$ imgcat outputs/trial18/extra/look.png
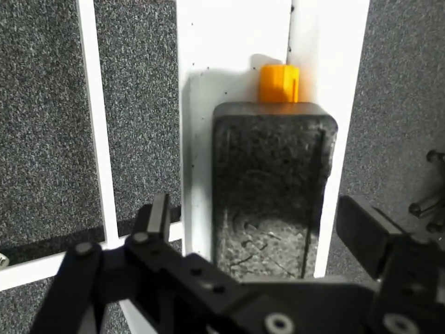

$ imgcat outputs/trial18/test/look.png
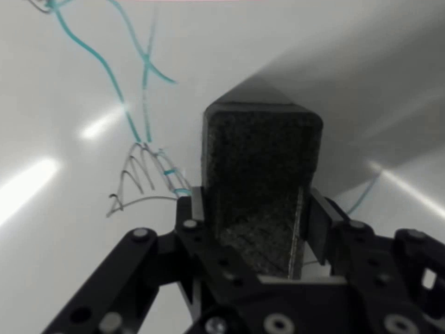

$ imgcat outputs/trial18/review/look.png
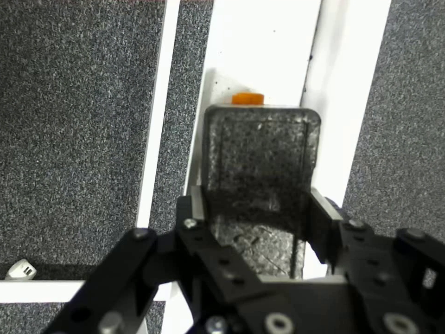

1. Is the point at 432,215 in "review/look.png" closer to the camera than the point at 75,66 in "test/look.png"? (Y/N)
N
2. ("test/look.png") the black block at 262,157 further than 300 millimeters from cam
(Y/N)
N
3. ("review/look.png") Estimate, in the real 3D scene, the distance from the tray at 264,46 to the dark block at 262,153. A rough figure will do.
73 millimeters
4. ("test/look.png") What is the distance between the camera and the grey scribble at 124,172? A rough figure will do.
171 millimeters
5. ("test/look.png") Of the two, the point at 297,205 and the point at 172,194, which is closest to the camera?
the point at 297,205
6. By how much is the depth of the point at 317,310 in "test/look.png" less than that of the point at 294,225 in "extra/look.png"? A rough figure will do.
64 millimeters
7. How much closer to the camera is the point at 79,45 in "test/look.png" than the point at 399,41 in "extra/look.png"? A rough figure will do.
1323 millimeters
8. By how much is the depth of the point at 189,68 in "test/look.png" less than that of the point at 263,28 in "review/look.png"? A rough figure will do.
31 millimeters
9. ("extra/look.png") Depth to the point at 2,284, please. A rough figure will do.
767 millimeters
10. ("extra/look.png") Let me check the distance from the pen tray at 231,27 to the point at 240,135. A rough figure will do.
55 millimeters
